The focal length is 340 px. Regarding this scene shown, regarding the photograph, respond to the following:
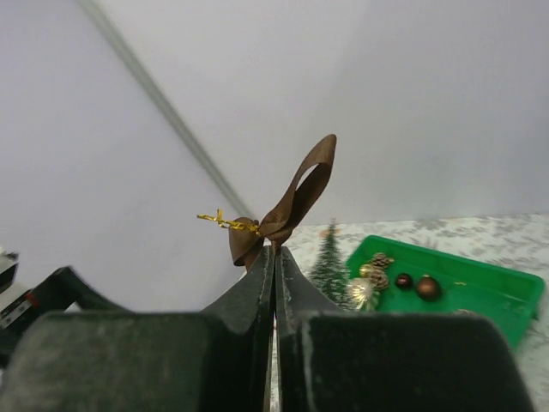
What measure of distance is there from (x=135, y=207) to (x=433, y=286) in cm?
76.9

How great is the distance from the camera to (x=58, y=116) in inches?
31.66

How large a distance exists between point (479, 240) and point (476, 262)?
0.412 ft

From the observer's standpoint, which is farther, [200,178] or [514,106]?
[200,178]

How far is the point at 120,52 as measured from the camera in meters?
0.91

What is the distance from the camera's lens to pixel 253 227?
13.5 centimetres

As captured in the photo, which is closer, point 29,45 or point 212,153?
point 29,45

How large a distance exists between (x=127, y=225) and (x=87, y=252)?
120 millimetres

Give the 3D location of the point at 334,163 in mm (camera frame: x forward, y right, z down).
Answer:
(866, 147, -119)

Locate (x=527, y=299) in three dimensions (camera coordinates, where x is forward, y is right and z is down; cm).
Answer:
(56.7, 42.7, 15.3)

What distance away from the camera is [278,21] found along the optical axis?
26.47 inches

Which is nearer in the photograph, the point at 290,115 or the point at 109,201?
the point at 290,115

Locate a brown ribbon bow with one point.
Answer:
[295,193]

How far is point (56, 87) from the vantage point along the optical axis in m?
0.80

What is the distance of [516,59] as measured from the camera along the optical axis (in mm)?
530

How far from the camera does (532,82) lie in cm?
54.3

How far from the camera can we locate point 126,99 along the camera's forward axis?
0.93m

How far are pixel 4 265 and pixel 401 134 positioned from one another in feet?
2.32
